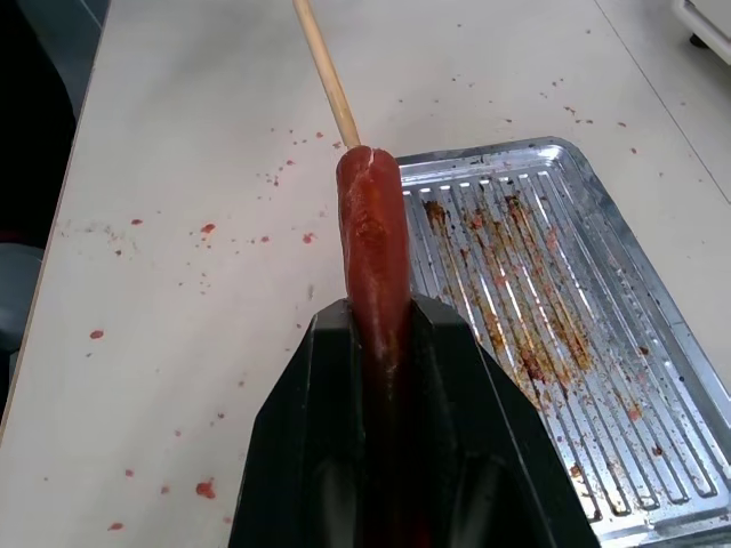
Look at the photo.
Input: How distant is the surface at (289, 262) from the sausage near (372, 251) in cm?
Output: roughly 16.9 centimetres
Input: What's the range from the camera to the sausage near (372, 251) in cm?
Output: roughly 9.2 centimetres
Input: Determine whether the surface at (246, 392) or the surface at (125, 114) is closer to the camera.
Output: the surface at (246, 392)
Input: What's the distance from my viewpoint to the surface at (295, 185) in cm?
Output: roughly 28.1 centimetres
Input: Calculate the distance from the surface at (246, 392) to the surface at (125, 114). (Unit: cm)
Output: roughly 22.0 centimetres
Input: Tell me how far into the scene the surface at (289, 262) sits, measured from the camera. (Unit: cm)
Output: roughly 25.5 centimetres
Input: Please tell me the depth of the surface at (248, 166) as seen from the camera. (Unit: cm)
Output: roughly 28.9 centimetres
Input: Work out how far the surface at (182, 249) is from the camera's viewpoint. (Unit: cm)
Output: roughly 25.9 centimetres
